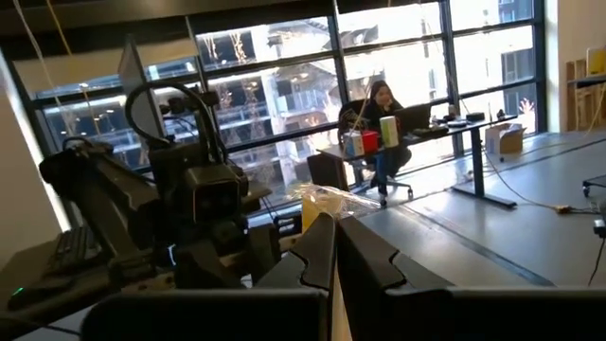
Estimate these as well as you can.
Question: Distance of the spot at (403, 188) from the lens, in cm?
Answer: 367.8 cm

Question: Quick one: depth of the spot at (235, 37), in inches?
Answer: 130.4 in

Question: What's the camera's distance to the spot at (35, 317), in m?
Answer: 0.669 m

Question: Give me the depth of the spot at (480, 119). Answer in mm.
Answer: 2714 mm

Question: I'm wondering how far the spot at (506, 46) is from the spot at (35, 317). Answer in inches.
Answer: 219.1 in

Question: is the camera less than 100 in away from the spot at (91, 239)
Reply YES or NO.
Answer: YES

